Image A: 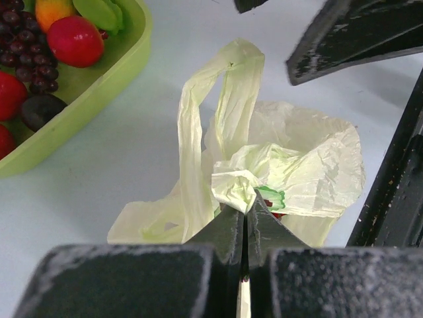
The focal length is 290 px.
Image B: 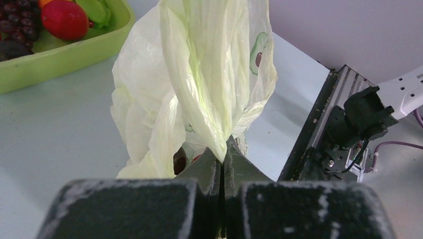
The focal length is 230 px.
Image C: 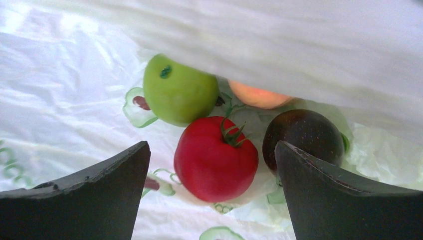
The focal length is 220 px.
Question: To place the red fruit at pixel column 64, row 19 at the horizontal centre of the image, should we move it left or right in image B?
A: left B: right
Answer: B

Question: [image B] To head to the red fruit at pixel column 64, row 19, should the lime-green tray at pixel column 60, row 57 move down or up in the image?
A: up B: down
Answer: A

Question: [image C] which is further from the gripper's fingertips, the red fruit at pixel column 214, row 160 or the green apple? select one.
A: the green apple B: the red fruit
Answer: A

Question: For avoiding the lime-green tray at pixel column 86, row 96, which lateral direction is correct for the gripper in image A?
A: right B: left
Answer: A

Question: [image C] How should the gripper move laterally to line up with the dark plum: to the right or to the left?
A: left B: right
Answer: B

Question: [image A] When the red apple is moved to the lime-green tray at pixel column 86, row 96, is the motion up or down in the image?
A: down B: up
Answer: A

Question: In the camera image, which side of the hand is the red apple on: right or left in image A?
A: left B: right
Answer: A

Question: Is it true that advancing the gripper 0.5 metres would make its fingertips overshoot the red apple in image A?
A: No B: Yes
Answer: B

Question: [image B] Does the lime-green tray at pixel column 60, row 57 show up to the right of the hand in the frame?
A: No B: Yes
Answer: A

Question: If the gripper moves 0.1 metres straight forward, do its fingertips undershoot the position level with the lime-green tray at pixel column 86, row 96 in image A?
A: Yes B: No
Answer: A

